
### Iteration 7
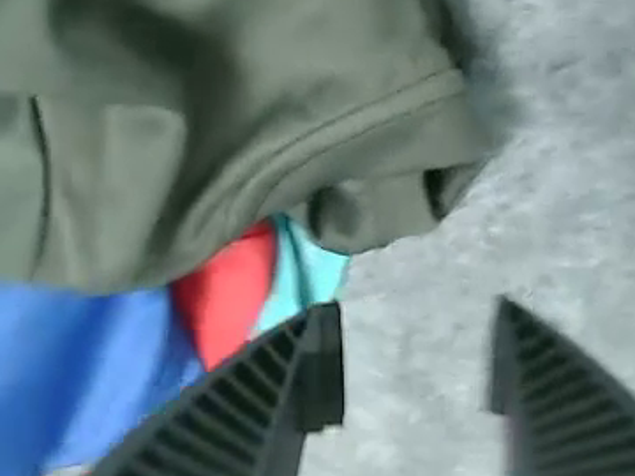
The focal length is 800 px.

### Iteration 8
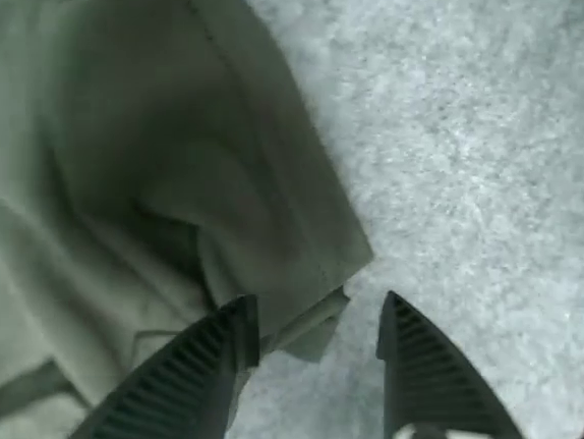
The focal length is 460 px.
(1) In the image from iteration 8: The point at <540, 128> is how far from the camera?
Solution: 12.8cm.
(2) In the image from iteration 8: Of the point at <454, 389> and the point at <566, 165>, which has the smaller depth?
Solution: The point at <454, 389>.
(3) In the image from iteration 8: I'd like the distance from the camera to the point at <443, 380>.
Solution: 9.3cm.
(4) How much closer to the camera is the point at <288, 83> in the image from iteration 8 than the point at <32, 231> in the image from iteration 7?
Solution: 3.9cm.
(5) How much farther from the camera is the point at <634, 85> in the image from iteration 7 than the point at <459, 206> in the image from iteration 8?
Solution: 7.8cm.
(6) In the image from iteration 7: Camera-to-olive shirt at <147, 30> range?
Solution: 16.0cm.
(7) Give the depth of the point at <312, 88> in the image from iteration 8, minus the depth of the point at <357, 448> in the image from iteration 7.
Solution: -13.0cm.
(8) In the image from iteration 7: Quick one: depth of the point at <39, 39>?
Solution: 14.1cm.
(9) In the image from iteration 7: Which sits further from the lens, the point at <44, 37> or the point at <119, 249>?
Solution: The point at <119, 249>.
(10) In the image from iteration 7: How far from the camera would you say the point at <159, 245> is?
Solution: 16.9cm.
